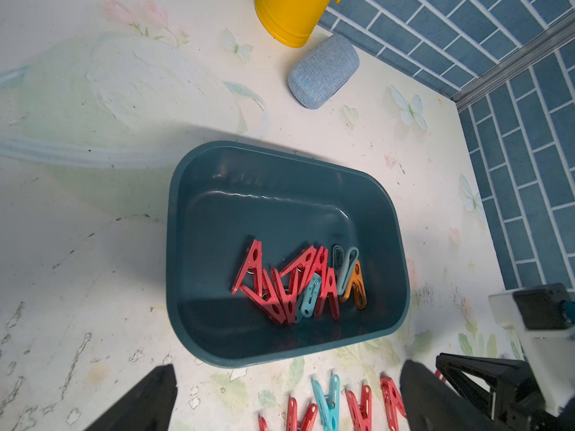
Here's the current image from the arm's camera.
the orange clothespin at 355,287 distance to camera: 11.9 inches
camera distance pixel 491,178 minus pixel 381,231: 12.0 inches
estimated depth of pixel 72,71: 8.9 inches
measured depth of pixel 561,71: 20.0 inches
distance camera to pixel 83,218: 7.8 inches
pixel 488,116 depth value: 24.1 inches
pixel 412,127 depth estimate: 19.7 inches
